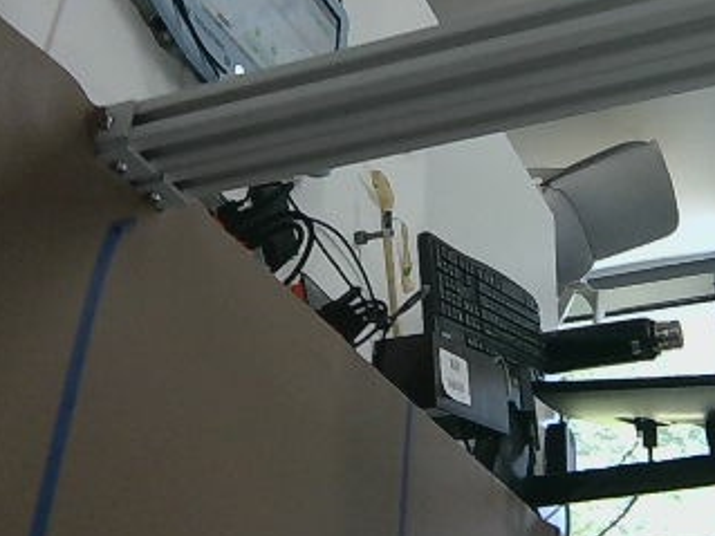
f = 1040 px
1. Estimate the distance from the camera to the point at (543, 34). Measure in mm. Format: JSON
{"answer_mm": 478}
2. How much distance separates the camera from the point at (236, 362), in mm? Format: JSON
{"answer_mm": 694}
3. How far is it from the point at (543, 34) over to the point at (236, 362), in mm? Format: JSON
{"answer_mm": 320}
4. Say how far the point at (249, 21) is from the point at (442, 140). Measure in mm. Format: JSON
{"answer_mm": 432}
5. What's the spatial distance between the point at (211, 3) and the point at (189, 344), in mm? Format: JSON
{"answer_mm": 352}
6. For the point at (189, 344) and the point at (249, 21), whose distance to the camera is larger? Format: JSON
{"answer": "point at (249, 21)"}
